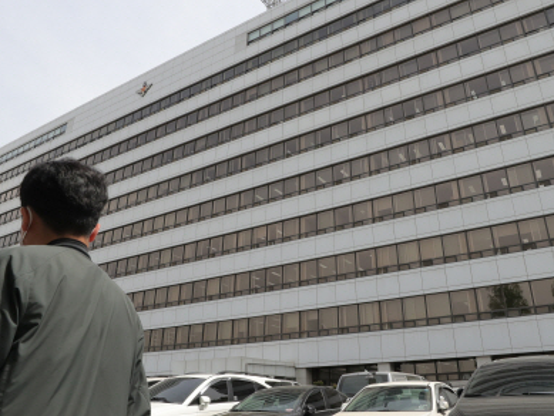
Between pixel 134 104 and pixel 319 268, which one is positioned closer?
pixel 319 268

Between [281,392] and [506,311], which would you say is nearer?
[281,392]

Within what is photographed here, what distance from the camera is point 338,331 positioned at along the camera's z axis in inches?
916

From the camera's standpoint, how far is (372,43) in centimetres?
2896

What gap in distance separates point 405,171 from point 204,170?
1498 centimetres

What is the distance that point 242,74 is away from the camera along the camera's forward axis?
113 feet

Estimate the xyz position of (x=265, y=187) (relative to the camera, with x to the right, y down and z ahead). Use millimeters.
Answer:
(-710, -1299, 29204)

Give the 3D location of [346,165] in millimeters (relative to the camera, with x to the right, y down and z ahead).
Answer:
(4229, -2478, 26562)

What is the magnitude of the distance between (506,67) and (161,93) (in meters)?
26.6

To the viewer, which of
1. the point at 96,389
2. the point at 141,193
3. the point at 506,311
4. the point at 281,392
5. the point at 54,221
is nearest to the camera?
the point at 96,389

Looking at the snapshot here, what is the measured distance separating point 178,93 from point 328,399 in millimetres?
33051

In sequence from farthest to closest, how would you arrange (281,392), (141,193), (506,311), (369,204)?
(141,193) → (369,204) → (506,311) → (281,392)

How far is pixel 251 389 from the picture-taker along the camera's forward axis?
32.0 ft

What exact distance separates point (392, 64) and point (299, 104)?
6.51m

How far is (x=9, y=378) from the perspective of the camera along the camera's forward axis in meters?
1.30

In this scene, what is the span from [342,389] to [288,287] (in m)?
12.9

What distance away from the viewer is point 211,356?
26.5 meters

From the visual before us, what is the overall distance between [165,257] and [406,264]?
17.2 metres

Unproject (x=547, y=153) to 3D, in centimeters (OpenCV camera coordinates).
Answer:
(1304, -262, 2085)

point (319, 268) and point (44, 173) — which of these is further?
point (319, 268)

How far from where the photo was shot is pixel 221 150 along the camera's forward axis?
32.4 metres

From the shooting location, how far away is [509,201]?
68.7 feet

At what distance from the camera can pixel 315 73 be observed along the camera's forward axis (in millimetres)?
30575
